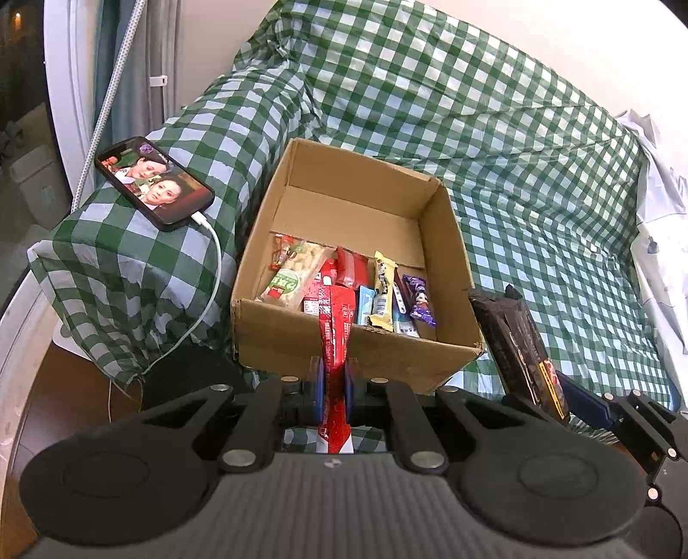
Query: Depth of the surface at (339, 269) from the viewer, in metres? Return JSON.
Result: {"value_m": 0.458}
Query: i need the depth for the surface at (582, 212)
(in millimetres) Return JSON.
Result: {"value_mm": 782}
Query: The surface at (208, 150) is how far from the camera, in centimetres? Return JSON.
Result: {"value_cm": 36.4}
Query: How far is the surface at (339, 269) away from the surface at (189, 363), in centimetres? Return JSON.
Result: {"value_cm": 24.2}
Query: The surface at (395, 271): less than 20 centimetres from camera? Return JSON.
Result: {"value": false}
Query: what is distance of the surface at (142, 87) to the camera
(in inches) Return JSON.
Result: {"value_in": 24.2}
